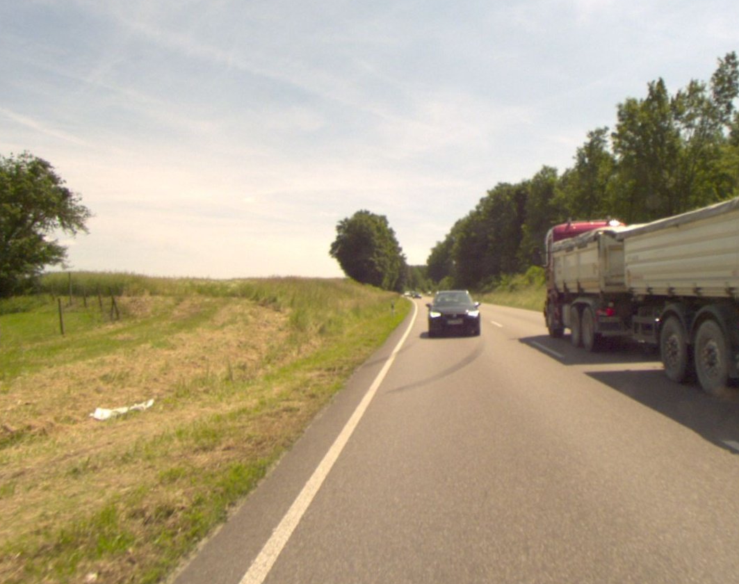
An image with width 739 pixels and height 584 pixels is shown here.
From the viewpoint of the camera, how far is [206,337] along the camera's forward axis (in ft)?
71.9

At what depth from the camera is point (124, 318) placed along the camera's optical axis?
88.9 feet

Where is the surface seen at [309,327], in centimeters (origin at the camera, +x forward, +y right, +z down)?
(2684, -228, 151)

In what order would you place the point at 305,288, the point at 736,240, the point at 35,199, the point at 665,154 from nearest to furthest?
the point at 736,240
the point at 305,288
the point at 35,199
the point at 665,154

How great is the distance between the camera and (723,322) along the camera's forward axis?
8.15 metres

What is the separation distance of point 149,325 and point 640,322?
718 inches

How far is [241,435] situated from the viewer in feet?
25.2

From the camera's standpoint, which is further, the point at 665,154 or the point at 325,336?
the point at 665,154

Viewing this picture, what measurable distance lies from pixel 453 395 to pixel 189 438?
3.94 m

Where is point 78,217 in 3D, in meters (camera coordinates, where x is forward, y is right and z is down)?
(50.75, -21.46, -5.63)

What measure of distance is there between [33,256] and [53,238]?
173 cm

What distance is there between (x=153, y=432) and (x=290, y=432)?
2.53 metres

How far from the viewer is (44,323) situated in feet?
97.7

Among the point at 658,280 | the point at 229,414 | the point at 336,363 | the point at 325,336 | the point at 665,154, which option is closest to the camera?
the point at 229,414

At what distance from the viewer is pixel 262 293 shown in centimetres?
3267

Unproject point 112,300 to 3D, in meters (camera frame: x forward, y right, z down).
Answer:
(31.86, -11.99, 0.43)

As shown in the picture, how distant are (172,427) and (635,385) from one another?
714 centimetres

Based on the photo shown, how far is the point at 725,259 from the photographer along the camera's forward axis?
7.17 metres

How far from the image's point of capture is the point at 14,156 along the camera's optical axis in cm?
4975

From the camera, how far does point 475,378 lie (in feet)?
38.1

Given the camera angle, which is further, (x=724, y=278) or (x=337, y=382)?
(x=337, y=382)

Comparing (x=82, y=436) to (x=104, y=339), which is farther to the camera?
(x=104, y=339)

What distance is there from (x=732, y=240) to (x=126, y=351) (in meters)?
16.0
